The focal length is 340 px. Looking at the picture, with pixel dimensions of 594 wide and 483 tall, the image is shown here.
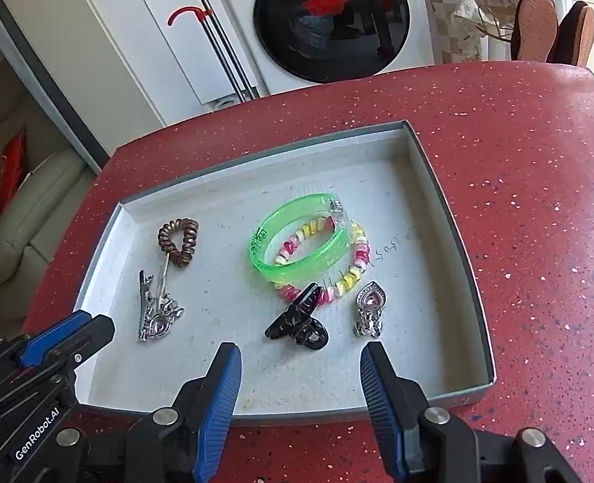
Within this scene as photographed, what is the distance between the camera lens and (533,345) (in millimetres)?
152

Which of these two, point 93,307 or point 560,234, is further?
point 93,307

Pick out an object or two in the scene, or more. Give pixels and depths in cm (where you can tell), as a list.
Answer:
- green bangle [303,242]
- silver heart pendant [371,310]: 19.0 cm
- heart charm [154,310]: 24.9 cm
- red speckled table [584,276]: 16.2 cm
- shallow white tray [469,276]: 15.8 cm
- pink-and-yellow bead bracelet [351,270]

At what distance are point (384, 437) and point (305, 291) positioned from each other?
125 millimetres

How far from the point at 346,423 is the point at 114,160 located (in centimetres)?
52.8

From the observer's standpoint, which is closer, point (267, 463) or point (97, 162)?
point (267, 463)

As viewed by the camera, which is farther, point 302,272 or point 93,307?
point 93,307

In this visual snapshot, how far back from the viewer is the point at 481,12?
0.632 meters

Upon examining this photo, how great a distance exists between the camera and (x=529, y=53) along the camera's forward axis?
0.540 metres

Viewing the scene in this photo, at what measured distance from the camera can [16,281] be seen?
85.4 cm

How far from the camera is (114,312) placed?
270 mm

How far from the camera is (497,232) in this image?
20.5 centimetres

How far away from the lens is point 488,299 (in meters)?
0.180

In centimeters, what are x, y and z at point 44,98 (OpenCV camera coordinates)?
(-82.3, -48.7, 81.0)

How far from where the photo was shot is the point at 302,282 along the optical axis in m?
0.218

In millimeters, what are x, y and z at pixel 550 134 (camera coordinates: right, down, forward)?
(241, -108, 245)

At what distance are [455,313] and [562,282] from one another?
8.2 cm

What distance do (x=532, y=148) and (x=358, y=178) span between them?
16.5 cm
